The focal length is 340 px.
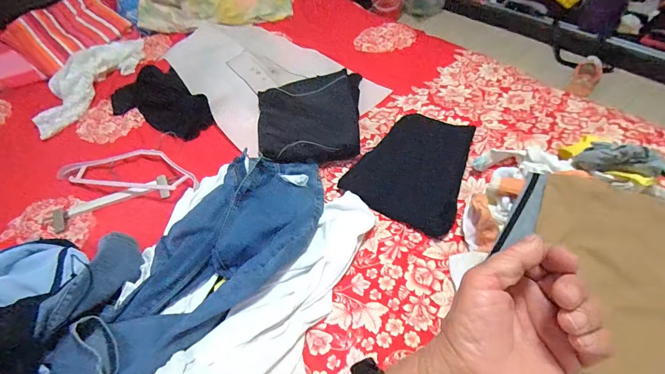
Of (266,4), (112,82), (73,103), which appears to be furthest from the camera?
(266,4)

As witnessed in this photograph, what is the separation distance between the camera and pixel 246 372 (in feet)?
1.699

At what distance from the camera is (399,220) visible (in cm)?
72.7

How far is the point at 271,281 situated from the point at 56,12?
1.414m

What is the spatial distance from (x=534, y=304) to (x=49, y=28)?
5.553 ft

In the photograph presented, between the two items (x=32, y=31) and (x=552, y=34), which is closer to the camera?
(x=32, y=31)

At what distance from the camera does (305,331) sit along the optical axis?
58.6cm

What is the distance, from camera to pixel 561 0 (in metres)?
1.704

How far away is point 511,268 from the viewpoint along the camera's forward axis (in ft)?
0.737

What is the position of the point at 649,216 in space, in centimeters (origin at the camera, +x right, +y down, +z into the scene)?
(45.7, 4.2, 49.6)

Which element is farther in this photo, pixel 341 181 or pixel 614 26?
pixel 614 26

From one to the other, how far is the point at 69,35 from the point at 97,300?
3.875ft

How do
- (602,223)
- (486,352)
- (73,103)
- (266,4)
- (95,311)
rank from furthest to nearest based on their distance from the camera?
(266,4)
(73,103)
(95,311)
(602,223)
(486,352)

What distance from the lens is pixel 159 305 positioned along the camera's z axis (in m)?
0.593

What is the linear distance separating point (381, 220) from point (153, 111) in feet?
2.515

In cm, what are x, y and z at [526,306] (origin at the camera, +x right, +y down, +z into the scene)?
(13.5, 8.3, 23.9)

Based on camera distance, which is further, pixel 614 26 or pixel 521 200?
pixel 614 26

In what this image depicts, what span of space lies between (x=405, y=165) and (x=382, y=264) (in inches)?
9.38

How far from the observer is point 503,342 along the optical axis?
0.211 m

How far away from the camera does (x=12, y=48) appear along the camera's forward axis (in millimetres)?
1227

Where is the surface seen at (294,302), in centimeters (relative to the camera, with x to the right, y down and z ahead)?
(-6.6, 20.0, 59.7)

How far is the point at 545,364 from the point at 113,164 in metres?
1.015

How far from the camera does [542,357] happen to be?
0.727 ft
